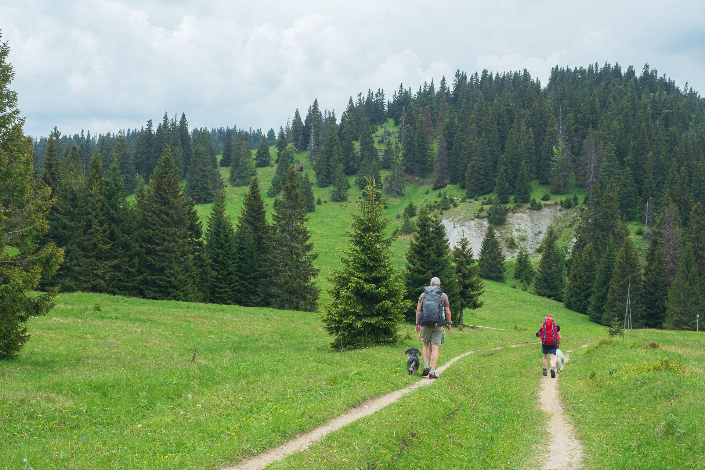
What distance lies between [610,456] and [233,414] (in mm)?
6966

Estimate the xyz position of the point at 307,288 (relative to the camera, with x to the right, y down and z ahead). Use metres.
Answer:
(-5.45, 6.52, 49.66)

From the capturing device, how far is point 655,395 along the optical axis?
34.3ft

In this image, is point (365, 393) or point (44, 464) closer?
point (44, 464)

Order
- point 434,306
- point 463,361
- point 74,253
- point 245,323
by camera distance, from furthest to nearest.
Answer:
1. point 74,253
2. point 245,323
3. point 463,361
4. point 434,306

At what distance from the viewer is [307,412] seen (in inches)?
327

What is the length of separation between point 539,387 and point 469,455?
8001 mm

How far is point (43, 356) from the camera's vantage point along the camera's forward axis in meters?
15.4

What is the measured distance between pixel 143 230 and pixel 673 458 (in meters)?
50.0

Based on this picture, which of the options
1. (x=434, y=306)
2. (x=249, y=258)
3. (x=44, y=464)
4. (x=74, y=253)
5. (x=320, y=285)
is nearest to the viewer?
(x=44, y=464)

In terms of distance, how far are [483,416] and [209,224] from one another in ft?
173

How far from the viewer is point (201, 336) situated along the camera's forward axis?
87.4ft

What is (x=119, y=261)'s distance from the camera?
44094 mm

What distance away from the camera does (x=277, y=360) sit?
667 inches

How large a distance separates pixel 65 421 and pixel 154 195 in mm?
43952

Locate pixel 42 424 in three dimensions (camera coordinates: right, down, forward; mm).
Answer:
(-5993, 3654, 7906)

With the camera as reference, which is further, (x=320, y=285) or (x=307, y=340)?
(x=320, y=285)

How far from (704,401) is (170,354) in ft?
65.4

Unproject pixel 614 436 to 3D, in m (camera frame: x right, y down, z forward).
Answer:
(5.33, 4.08, 8.32)

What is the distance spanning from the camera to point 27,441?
22.4 feet

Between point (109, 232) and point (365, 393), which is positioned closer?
point (365, 393)

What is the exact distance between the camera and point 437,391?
1058 cm

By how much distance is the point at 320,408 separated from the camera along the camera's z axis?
28.3 ft
